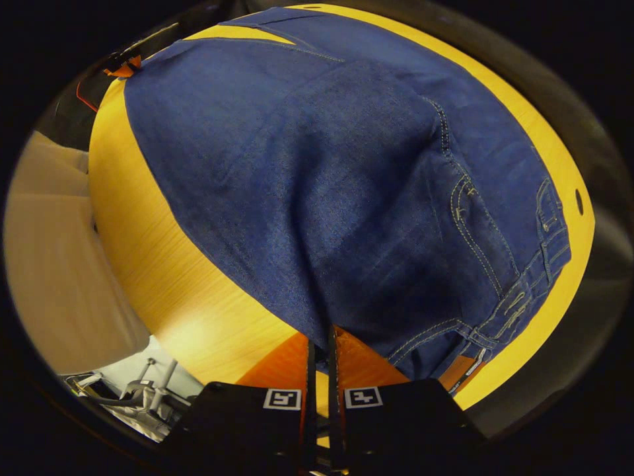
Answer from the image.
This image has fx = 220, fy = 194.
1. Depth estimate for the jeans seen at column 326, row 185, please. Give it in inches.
About 5.1 inches
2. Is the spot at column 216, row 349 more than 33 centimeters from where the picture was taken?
No
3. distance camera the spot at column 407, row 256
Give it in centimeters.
About 13.0 centimeters
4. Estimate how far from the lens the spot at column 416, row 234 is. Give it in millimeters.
About 130 millimeters
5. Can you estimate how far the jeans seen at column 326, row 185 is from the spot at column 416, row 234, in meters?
About 0.069 meters
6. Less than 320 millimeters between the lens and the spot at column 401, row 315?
Yes
